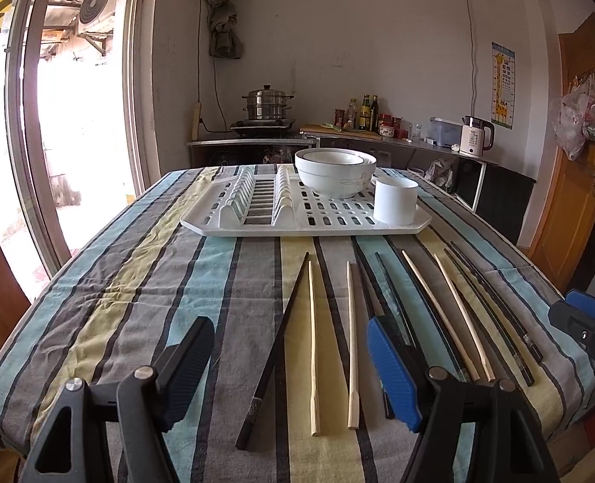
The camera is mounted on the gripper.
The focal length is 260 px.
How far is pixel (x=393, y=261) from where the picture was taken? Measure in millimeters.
About 309 mm.
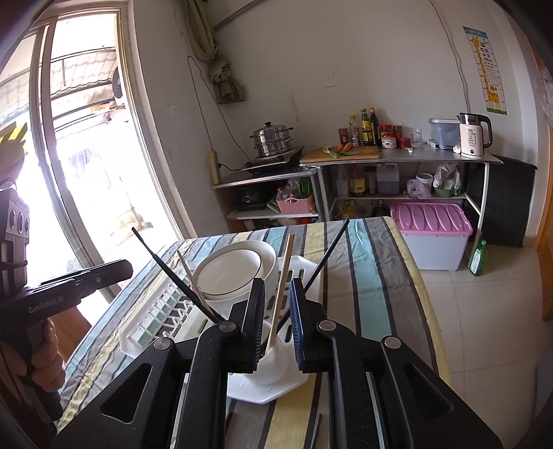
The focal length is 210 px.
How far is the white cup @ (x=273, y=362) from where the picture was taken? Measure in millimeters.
About 203 mm.
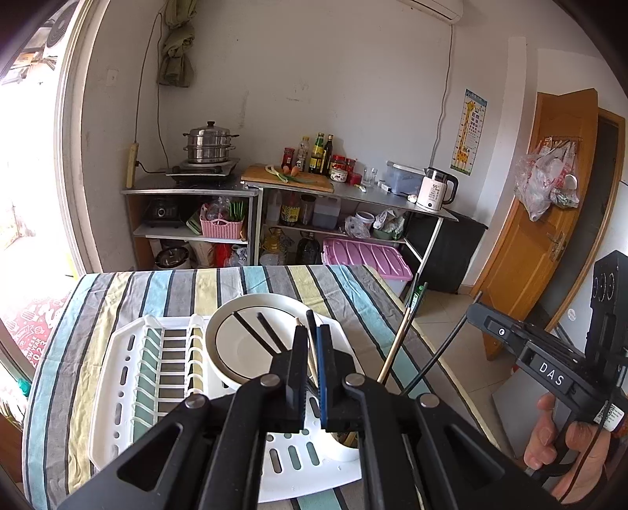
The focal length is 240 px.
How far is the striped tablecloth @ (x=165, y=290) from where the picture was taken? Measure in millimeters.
About 411 mm.
